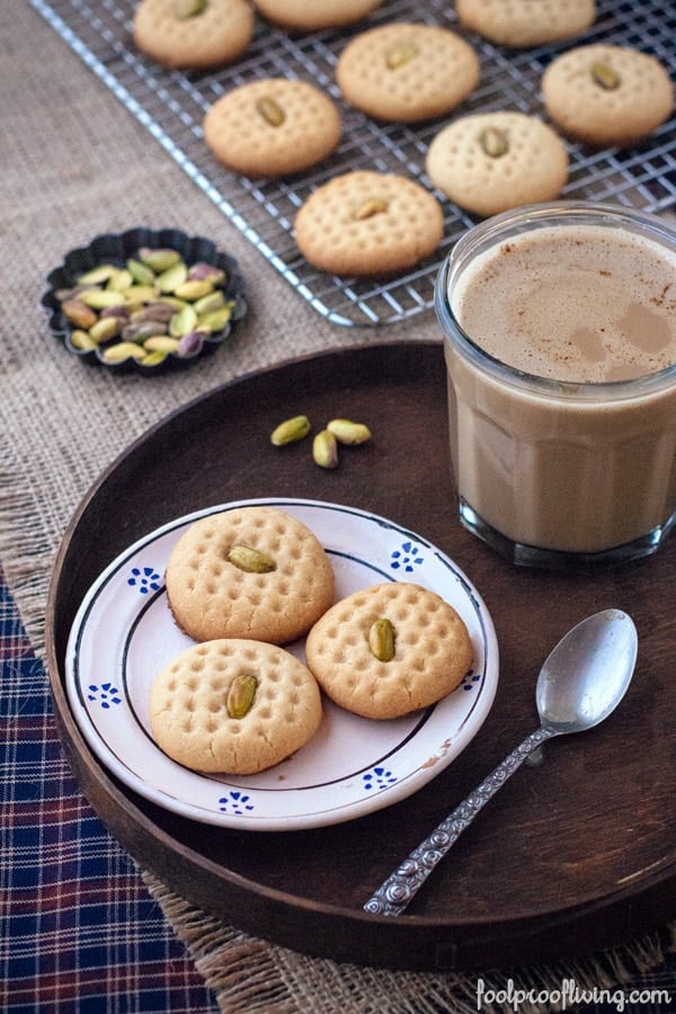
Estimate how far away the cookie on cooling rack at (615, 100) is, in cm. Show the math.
Opposite edges: (541, 94), (674, 94)
Physical span ≈ 6.0 cm
Apparent span = 674 - 541 = 133 px
Focal length ≈ 2170 px
Depth = focal length × physical span / apparent span = 2170 × 6.0 / 133 = 97.9 cm
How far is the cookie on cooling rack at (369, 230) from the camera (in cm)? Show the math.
Opposite edges: (293, 223), (444, 223)
Physical span ≈ 6.4 cm
Apparent span = 444 - 293 = 151 px
Depth = focal length × physical span / apparent span = 2170 × 6.4 / 151 = 92.0 cm
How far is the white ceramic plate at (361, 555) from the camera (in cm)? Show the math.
Opposite edges: (65, 665), (500, 665)
Physical span ≈ 14.1 cm
Apparent span = 500 - 65 = 435 px
Depth = focal length × physical span / apparent span = 2170 × 14.1 / 435 = 70.3 cm
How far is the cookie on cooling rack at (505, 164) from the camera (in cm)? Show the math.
Opposite edges: (425, 164), (568, 164)
Physical span ≈ 6.2 cm
Apparent span = 568 - 425 = 143 px
Depth = focal length × physical span / apparent span = 2170 × 6.2 / 143 = 94.1 cm
